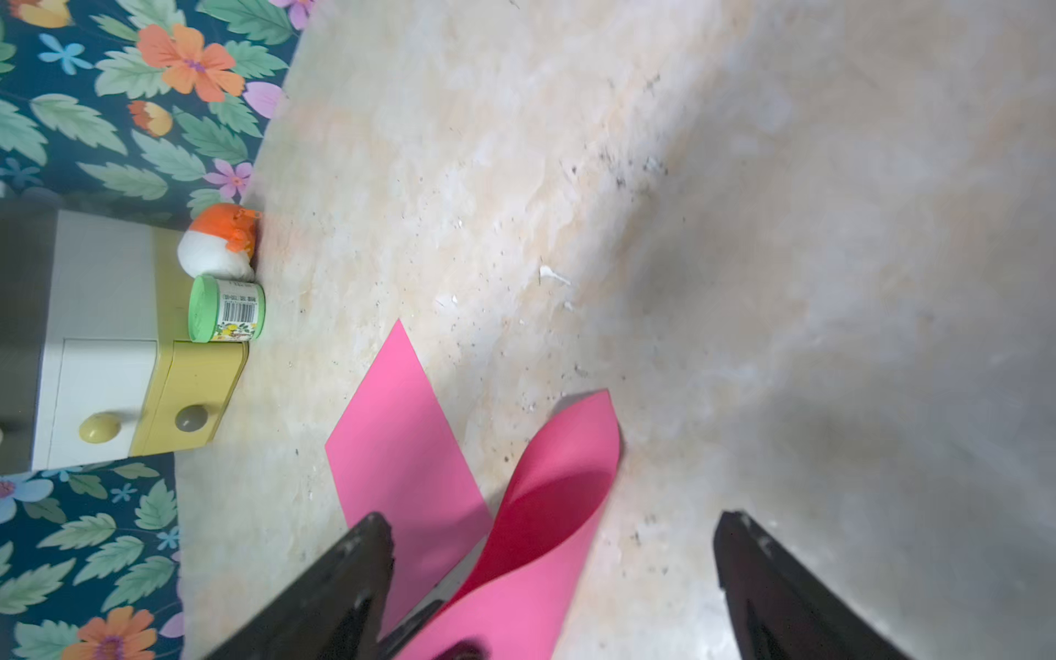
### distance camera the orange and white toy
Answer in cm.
around 41.1 cm

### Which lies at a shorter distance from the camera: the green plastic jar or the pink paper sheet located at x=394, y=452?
the pink paper sheet

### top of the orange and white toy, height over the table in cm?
around 6.4 cm

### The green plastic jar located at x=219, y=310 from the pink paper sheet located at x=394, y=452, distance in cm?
around 29.4 cm

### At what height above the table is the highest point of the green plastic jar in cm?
around 5.4 cm

